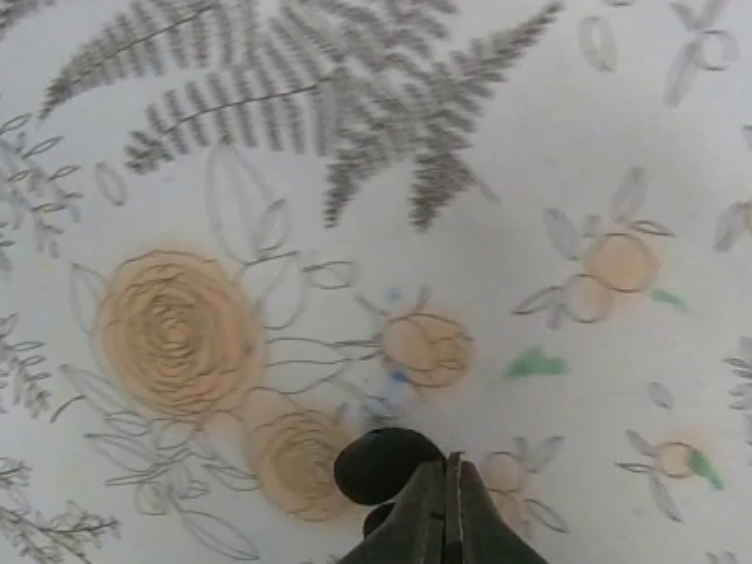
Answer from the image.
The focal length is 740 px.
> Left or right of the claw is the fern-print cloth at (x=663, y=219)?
Easy: right.
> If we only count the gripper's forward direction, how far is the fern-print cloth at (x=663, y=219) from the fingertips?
1.4 inches from the fingertips.
